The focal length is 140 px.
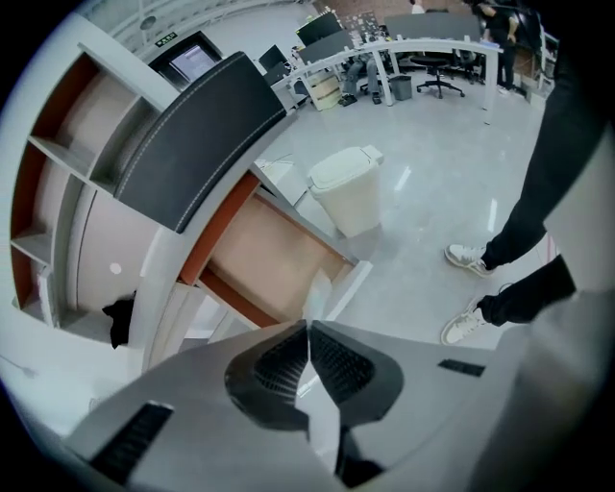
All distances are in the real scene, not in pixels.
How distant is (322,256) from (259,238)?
127 mm

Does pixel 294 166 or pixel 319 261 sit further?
pixel 294 166

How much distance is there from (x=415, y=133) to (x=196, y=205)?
1624 mm

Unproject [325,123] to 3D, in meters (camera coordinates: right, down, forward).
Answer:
(0.248, -1.646, 1.559)

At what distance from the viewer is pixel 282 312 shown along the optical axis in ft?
0.929

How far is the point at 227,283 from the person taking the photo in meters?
0.271

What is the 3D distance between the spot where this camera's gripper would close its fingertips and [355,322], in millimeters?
667

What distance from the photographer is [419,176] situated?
756 mm

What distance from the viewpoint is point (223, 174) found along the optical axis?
0.149 metres

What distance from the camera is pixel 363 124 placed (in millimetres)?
1219

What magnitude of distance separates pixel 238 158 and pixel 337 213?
55.6 centimetres

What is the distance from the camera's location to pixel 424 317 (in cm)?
51.8

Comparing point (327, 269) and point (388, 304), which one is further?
point (388, 304)

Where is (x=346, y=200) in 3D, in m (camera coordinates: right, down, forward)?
(0.168, -0.200, 0.582)

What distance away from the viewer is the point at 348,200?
584mm

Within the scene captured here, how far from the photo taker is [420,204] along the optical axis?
0.700 metres

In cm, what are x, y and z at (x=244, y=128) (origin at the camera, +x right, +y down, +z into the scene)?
(-7.1, -13.7, 13.1)

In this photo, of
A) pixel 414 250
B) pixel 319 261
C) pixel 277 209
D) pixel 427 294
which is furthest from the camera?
pixel 414 250

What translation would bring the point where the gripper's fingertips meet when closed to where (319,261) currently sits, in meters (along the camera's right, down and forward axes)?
(0.018, -0.025, 0.174)

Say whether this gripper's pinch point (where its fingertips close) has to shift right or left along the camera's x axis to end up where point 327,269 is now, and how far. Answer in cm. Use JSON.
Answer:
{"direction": "right", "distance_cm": 3.3}

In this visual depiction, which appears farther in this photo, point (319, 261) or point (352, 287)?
point (319, 261)

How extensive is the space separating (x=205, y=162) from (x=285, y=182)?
0.948m

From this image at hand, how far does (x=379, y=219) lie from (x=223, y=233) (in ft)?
2.559

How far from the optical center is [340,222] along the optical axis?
27.92 inches

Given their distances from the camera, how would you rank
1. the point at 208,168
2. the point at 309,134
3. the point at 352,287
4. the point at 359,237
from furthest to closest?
the point at 309,134 > the point at 359,237 > the point at 352,287 > the point at 208,168

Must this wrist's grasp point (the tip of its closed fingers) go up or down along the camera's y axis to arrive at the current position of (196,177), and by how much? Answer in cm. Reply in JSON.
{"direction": "up", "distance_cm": 13.4}

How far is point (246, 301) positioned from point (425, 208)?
96.2cm
